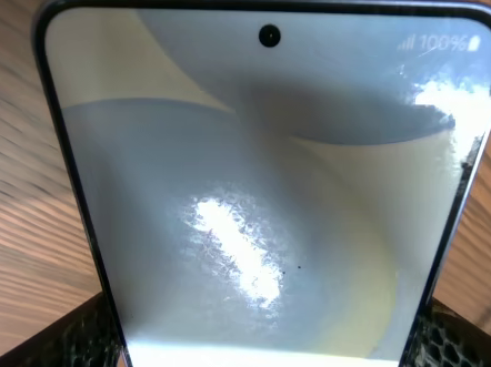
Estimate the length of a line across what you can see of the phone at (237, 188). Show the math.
Actual size ≈ 7.6 cm
Opposite edges: (73, 186), (467, 193)
Size in pixels = √((467 - 73)² + (193 - 186)²) = 394 px
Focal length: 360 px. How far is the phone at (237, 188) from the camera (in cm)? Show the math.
Distance = focal length · actual size / size in pixels = 360 · 7.6 / 394 = 6.9 cm
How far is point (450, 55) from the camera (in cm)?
5.7
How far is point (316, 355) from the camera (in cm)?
9.1
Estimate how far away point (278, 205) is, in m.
0.072
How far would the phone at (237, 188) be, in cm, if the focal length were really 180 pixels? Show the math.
Distance = focal length · actual size / size in pixels = 180 · 7.6 / 394 = 3.5 cm
